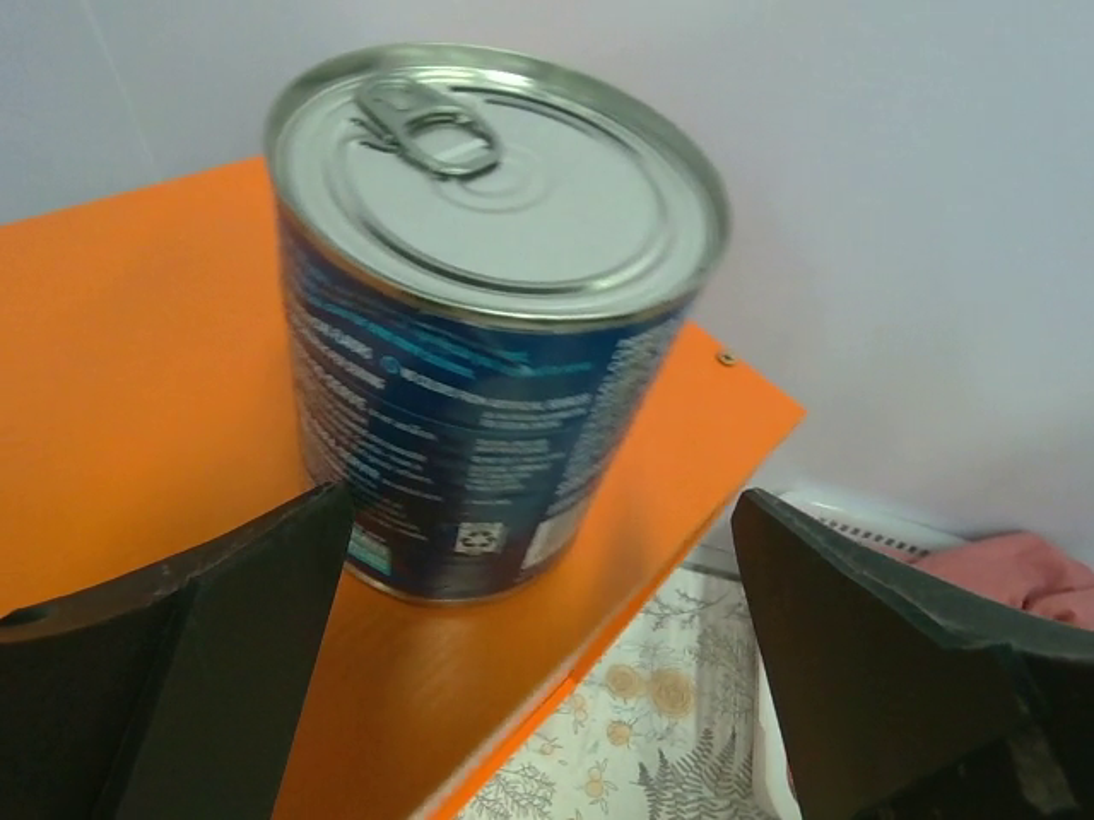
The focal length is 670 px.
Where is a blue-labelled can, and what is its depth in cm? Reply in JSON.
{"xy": [503, 231], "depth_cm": 11.0}
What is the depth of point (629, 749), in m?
0.499
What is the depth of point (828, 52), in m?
0.305
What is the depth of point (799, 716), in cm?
10.9
